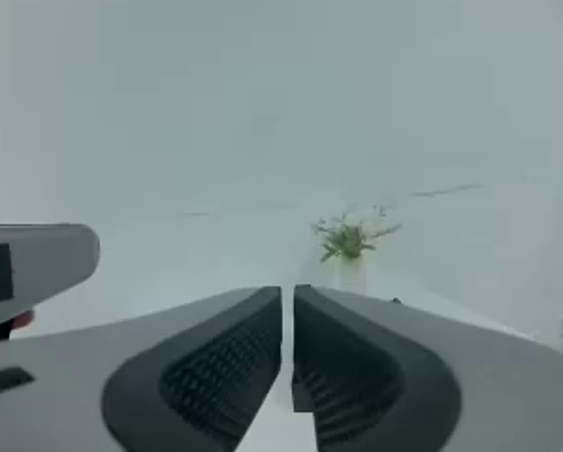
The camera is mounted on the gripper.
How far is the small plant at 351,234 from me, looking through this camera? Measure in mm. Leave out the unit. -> 638
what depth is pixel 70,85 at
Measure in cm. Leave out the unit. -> 68.3
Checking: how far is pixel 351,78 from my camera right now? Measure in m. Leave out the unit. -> 0.778
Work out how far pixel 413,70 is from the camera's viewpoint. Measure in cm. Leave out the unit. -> 79.9
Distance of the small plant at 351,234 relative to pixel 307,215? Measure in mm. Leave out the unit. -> 192
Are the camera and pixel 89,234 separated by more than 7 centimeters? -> Yes
